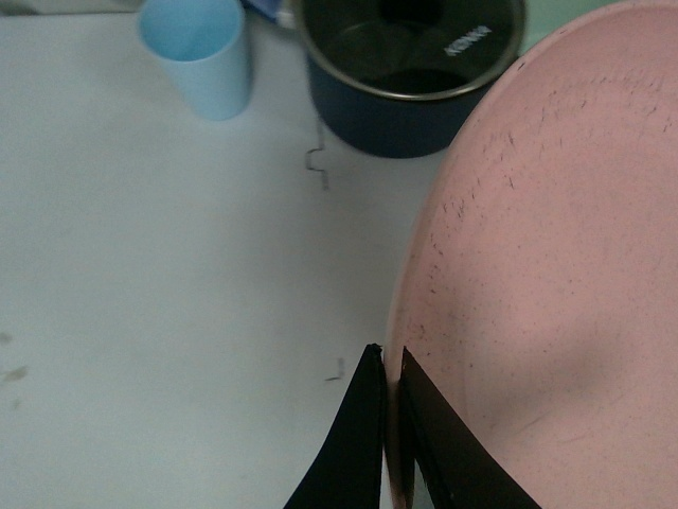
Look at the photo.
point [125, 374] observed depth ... 31.4 cm.
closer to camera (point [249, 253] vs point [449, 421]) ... Point [449, 421].
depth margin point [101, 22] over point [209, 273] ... 6.9 cm.
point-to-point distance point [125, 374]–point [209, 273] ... 9.7 cm.
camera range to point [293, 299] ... 33.5 cm.
